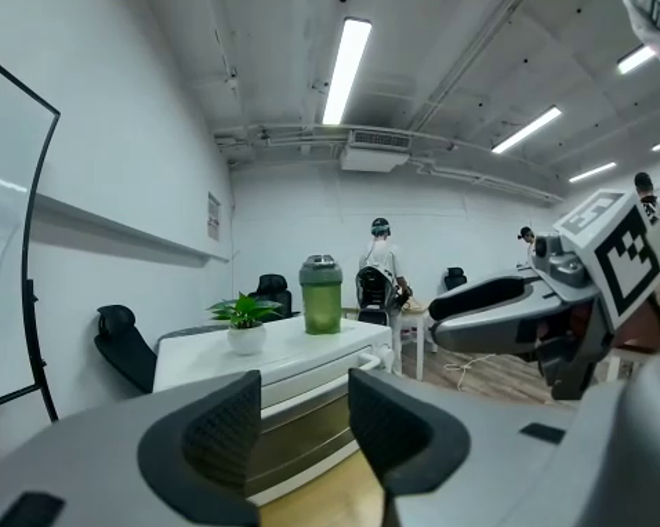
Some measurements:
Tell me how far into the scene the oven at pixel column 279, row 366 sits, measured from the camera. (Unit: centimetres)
The depth is 25.7 centimetres.
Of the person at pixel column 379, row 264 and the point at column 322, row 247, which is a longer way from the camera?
The point at column 322, row 247 sits farther back.
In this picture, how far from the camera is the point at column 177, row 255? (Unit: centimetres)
It's roughly 169.4 centimetres from the lens.
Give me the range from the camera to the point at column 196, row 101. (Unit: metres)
1.680 metres.
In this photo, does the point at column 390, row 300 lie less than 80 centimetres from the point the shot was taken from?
No.
